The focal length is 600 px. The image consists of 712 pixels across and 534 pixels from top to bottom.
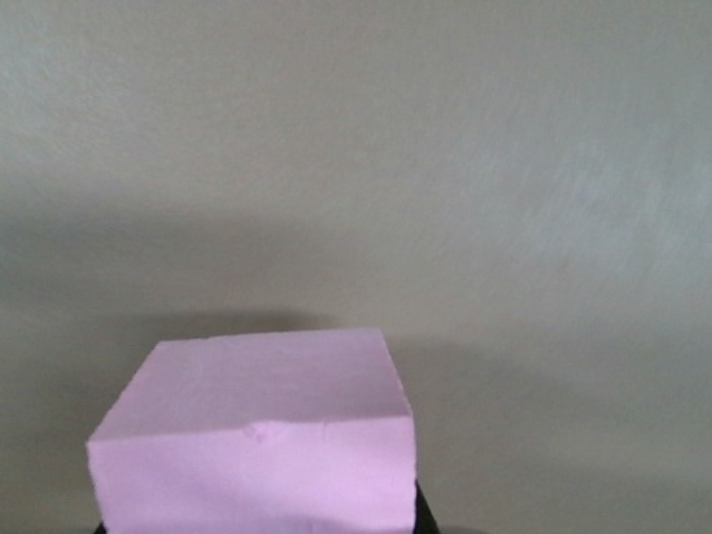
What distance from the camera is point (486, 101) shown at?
20.8 cm

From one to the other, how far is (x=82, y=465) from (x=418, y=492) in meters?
0.139

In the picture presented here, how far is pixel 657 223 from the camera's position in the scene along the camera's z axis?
21.2 cm

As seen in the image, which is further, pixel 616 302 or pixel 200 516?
pixel 616 302

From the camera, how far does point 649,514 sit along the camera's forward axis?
22.0cm

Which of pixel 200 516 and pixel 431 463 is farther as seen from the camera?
pixel 431 463

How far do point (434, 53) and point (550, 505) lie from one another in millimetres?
165

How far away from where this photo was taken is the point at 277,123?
0.679 feet

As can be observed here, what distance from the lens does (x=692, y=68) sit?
0.684 feet

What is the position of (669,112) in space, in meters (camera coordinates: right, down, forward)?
(0.106, -0.052, 0.209)

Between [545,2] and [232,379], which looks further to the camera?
[545,2]

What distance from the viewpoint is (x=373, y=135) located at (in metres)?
0.208

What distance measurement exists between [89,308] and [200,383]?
0.095 meters

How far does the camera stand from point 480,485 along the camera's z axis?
8.59 inches

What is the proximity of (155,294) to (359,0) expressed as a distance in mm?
125

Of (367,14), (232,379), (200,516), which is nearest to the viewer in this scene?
(200,516)

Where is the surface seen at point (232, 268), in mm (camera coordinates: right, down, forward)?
(-44, 1, 211)

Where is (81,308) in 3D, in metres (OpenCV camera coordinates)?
(-0.100, 0.015, 0.211)

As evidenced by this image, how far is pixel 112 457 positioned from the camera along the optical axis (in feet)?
0.361

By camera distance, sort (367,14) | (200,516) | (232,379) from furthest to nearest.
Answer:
(367,14), (232,379), (200,516)

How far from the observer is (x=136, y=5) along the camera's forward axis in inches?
7.99

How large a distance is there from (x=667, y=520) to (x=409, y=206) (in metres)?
0.146

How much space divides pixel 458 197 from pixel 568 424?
9.0 cm
